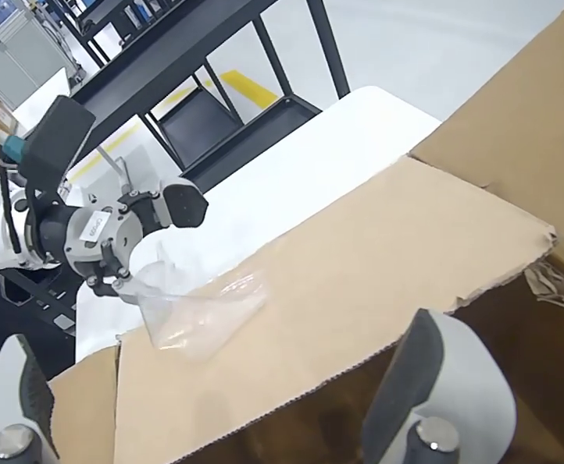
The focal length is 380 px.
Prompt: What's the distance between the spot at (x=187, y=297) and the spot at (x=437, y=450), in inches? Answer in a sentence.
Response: The segment joining the spot at (x=187, y=297) and the spot at (x=437, y=450) has a length of 8.0 in.

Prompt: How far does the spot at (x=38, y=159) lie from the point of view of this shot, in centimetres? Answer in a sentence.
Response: From the viewpoint of this photo, the spot at (x=38, y=159) is 25.7 cm away.

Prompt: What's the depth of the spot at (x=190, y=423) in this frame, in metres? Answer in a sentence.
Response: The spot at (x=190, y=423) lies at roughly 0.169 m from the camera.

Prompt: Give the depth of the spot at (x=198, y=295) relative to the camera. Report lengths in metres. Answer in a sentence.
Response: The spot at (x=198, y=295) sits 0.248 m from the camera.

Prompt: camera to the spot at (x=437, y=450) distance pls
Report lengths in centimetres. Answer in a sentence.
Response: Measured from the camera, the spot at (x=437, y=450) is 7.0 cm away.

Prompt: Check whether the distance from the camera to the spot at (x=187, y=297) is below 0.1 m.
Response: no

